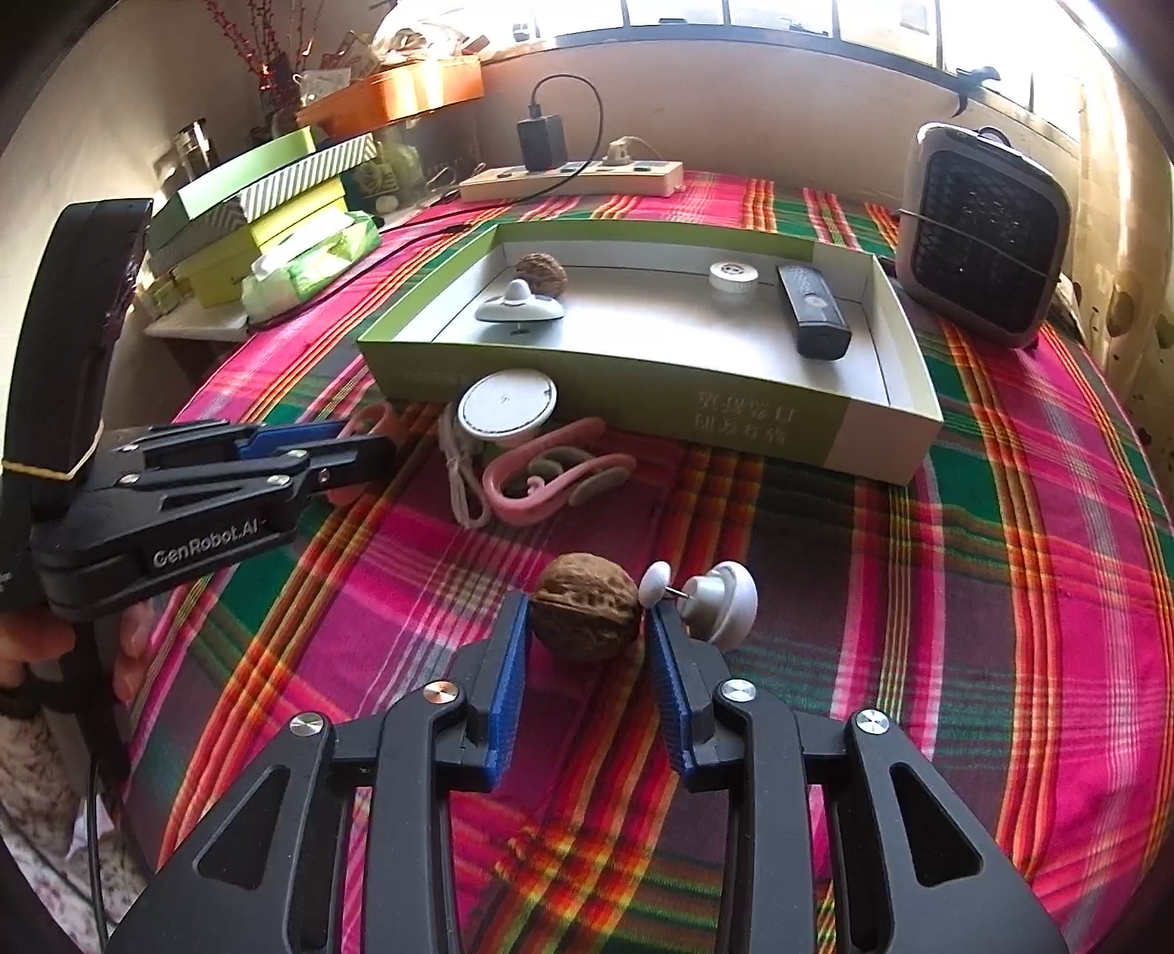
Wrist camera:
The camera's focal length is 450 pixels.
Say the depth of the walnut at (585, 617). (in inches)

4.3 in.

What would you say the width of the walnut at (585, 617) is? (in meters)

0.028 m

